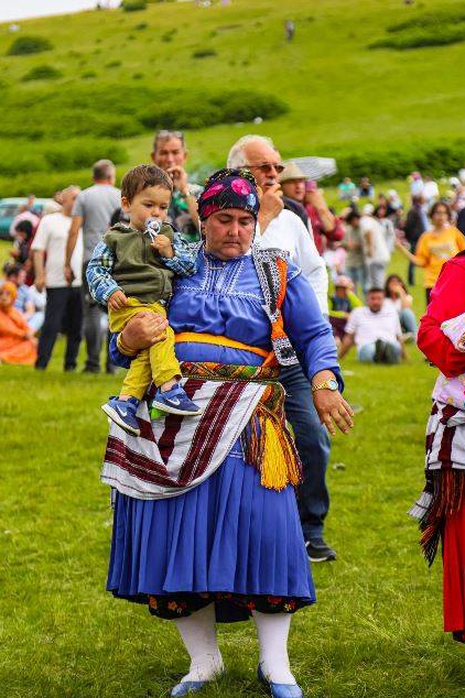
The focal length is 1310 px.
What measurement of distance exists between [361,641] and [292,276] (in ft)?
6.14

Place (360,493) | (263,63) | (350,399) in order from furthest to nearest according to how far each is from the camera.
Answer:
1. (263,63)
2. (350,399)
3. (360,493)

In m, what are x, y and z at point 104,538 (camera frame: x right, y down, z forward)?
(-0.81, 1.20, 8.29)

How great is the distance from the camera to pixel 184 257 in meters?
5.37

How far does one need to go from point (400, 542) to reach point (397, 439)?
3.11 m

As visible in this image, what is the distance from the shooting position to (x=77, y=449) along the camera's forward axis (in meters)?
10.6

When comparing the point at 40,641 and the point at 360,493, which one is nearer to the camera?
the point at 40,641

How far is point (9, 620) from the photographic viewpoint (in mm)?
6687

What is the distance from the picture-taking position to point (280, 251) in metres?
5.52

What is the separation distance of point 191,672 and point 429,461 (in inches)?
51.7

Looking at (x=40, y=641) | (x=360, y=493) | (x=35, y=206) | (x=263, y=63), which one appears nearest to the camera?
(x=40, y=641)

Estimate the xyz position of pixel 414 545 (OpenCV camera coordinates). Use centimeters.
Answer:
(112, 121, 808)

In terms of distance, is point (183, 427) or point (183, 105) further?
point (183, 105)

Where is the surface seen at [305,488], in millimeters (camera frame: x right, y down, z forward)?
(415, 790, 7444)

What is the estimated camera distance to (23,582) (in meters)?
7.42

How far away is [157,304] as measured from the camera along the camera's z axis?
5.31m

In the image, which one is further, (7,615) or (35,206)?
(35,206)

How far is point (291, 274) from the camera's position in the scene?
5.42 metres

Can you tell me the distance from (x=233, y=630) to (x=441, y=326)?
6.85 feet

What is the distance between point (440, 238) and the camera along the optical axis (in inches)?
633

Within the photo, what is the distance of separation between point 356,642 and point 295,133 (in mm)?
55974

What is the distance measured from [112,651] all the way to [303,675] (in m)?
0.98

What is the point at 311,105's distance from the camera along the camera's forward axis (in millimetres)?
67279
